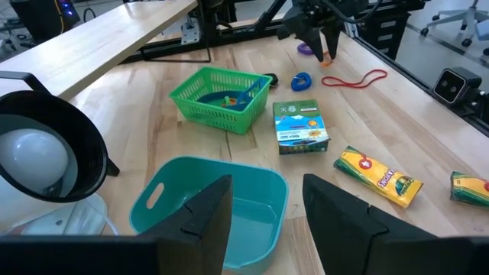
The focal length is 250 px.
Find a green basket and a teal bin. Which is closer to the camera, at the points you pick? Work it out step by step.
Green basket: pixel (215, 79), depth ≈ 48.8 cm
Teal bin: pixel (187, 173), depth ≈ 30.7 cm
Depths: 30.7 < 48.8
Closer to the camera: teal bin
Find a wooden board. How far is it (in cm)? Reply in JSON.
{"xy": [70, 60], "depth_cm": 35.8}
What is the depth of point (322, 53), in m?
0.539
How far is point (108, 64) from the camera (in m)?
0.341
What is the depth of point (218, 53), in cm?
67.0
